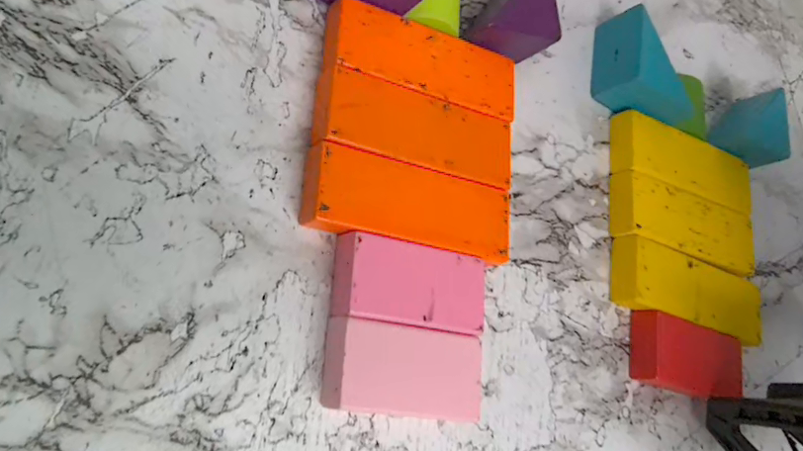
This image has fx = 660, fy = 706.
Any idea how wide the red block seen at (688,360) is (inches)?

1.2 in

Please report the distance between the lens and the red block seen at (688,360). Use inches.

11.9 in

